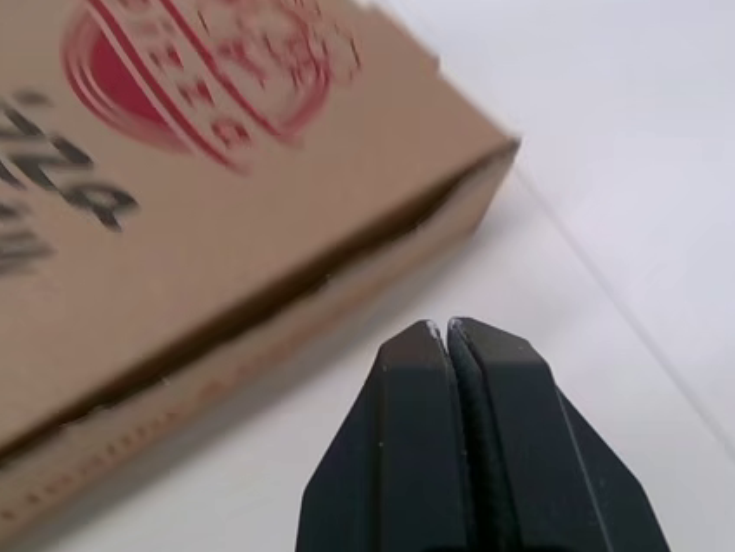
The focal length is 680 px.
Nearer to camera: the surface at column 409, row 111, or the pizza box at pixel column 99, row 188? the pizza box at pixel column 99, row 188
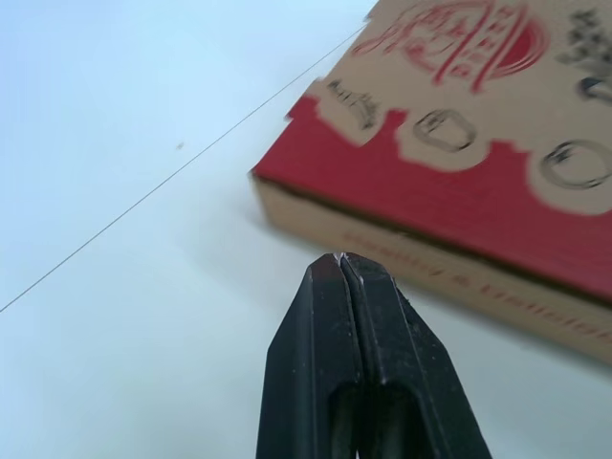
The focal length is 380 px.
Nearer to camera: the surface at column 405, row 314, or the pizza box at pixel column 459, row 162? the surface at column 405, row 314
